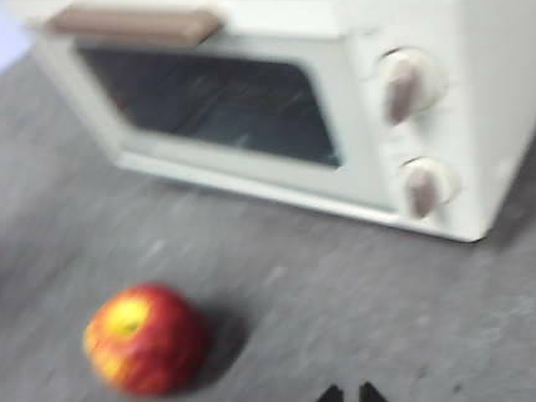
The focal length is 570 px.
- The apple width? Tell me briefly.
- Roughly 0.076 metres.
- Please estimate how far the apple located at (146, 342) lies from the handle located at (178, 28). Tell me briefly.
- Around 0.187 metres, point to point.
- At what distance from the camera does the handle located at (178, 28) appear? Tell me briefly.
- Looks like 0.321 metres.
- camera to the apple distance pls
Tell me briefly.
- 0.355 metres.
